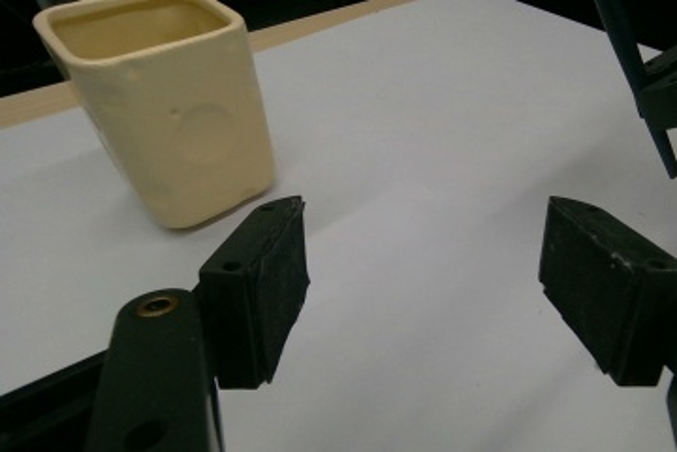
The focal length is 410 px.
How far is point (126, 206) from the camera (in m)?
0.265
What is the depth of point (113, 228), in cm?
25.1
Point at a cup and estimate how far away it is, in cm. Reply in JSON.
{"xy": [153, 55], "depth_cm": 17.9}
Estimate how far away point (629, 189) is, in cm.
29.4
